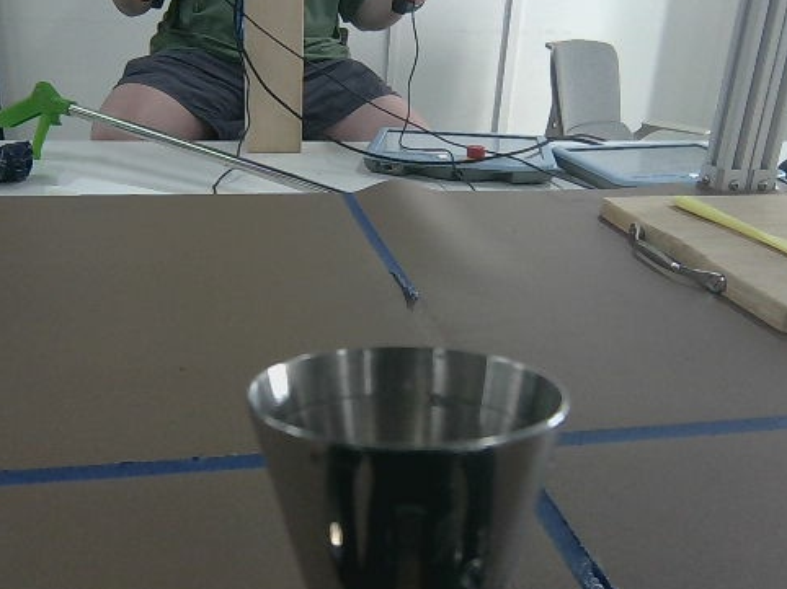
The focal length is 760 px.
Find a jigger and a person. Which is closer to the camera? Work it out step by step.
Jigger: at (405, 483), depth: about 15.2 cm
Person: at (200, 0), depth: about 158.9 cm
Compare the depths: 15.2 < 158.9
Closer to the camera: jigger
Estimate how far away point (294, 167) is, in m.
1.213
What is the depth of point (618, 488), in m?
0.313
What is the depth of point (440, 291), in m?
0.501
